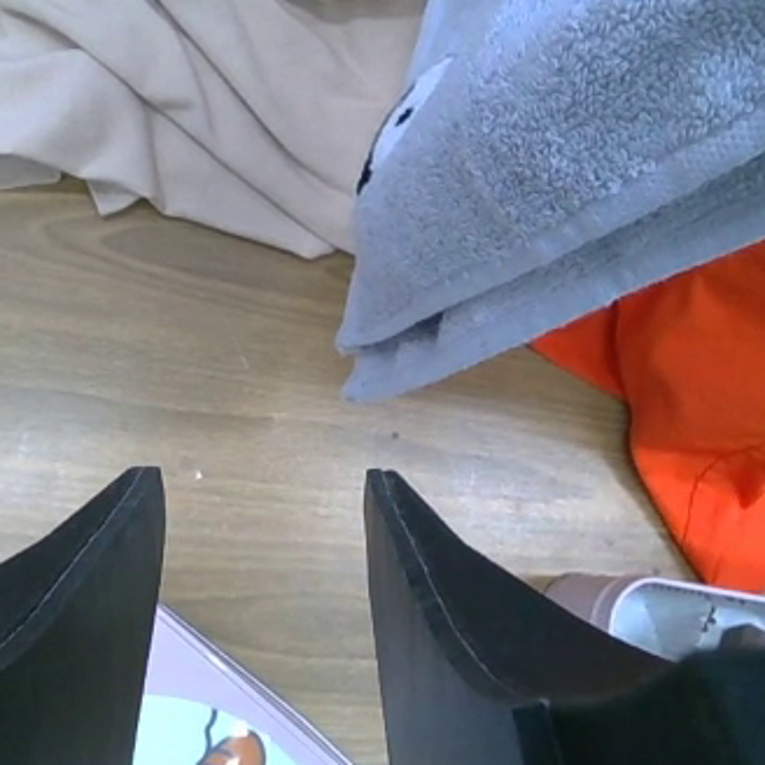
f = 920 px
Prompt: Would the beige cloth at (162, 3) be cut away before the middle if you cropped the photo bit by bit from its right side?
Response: no

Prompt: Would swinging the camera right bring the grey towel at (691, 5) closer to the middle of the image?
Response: yes

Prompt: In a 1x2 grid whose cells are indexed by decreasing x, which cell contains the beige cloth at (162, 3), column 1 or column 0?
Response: column 1

